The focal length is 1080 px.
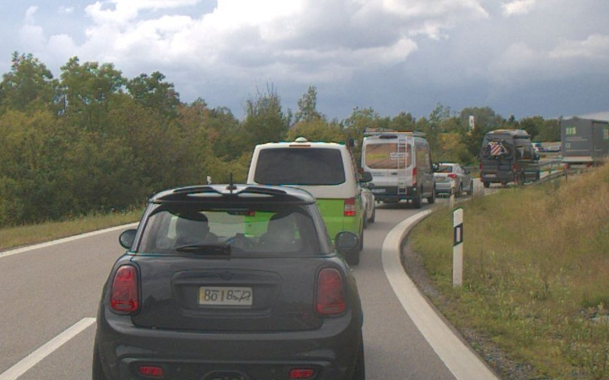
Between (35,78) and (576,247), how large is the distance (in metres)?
41.0

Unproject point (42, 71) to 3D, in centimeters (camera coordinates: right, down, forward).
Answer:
(-1426, -619, 5774)

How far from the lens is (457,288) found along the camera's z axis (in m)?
14.3

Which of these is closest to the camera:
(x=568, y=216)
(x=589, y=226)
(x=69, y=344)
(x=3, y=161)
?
(x=69, y=344)

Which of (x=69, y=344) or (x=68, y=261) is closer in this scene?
(x=69, y=344)

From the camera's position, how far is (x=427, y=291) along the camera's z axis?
14.6 m

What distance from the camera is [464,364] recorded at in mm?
9156

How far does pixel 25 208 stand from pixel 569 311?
3043cm

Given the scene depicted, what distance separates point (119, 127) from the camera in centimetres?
4613

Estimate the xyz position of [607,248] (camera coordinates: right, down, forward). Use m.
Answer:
(5.28, 0.97, 19.52)

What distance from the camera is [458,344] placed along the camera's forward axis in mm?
9803

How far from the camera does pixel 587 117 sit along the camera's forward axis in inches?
2947

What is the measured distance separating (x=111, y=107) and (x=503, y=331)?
46173mm

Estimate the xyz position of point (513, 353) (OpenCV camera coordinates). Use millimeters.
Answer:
(1806, 1360, 9633)

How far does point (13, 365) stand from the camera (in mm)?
8427

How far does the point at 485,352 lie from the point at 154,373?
13.5 ft

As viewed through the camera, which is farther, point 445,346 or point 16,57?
point 16,57

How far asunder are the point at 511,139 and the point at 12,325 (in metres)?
48.7

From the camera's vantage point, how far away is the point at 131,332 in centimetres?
652

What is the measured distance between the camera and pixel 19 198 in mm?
39101

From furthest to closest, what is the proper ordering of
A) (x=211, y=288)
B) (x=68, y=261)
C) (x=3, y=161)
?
(x=3, y=161) > (x=68, y=261) > (x=211, y=288)

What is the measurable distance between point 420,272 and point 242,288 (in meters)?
10.7

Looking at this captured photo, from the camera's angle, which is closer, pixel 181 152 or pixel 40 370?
pixel 40 370
